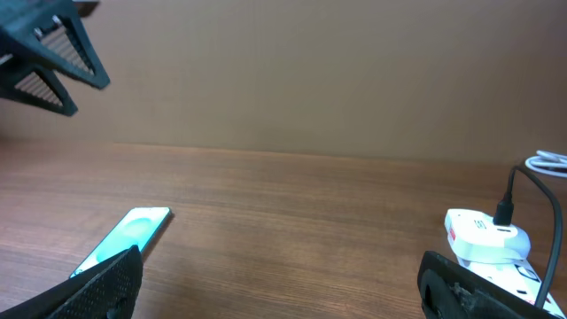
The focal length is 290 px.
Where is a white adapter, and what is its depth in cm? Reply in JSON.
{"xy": [485, 243], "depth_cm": 29.2}
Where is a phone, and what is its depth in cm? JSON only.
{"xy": [144, 221], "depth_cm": 42.2}
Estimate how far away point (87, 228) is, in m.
0.426
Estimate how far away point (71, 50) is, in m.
0.251
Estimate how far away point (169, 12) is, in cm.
58.2
